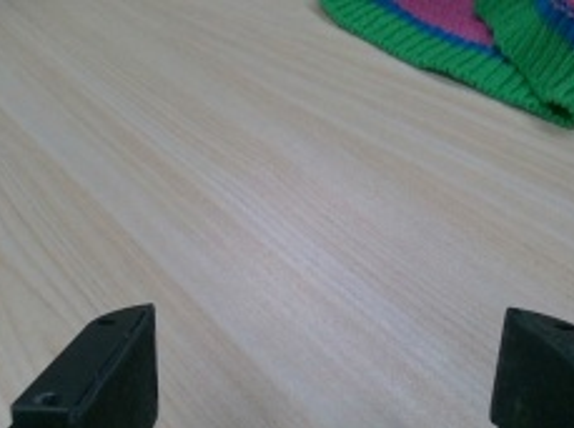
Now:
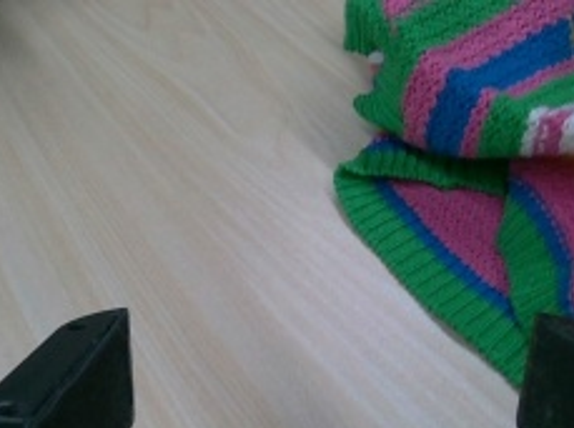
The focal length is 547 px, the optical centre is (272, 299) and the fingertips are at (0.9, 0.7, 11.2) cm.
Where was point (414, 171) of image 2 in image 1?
out of view
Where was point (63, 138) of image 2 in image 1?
[45, 4]
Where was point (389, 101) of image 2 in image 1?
out of view
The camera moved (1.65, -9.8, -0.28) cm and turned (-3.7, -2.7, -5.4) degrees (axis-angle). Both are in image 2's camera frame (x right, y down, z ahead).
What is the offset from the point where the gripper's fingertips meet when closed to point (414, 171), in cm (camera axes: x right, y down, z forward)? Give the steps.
Same point in image 1: out of view, so can't triangulate
Depth by eye ≈ 22.2 cm
Right of the camera = (x − centre x) × depth ÷ focal length = (414 − 272) × 22.2 ÷ 547 = 5.8 cm
Down from the camera = (y − centre y) × depth ÷ focal length = (171 − 299) × 22.2 ÷ 547 = -5.2 cm
Offset = (right, down, depth) − fingertips = (5.8, -5.2, 22.2) − (0.9, 0.7, 11.2) = (4.9, -5.9, 11.0) cm
Is that point where the fingertips would close? no
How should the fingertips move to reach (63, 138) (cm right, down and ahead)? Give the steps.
Same point in image 1: (45, 4)
Lens distortion: small
Without the rotation = (45, 4) rotated by (3.7, 2.7, 5.4) degrees = (97, -57)
Disparity in y = -57 − 138 = -195 px
Pixels from centre = -57 − 299 = -356 px
Depth = (focal length × move down − pixels from centre × move ahead) ÷ disparity = (547 × (-9.8) − (-356) × (-0.28)) ÷ (-195) = (-5360.6 − 99.68) ÷ (-195) = -5460.28 ÷ (-195) = 28.0 cm
Right of the camera = (x − centre x) × depth ÷ focal length = (63 − 272) × 28.0 ÷ 547 = -10.7 cm
Down from the camera = (y − centre y) × depth ÷ focal length = (138 − 299) × 28.0 ÷ 547 = -8.2 cm
Offset = (right, down, depth) − fingertips = (-10.7, -8.2, 28.0) − (0.9, 0.7, 11.2) = (-11.6, -8.9, 16.8) cm
Is that point where the fingertips would close? no
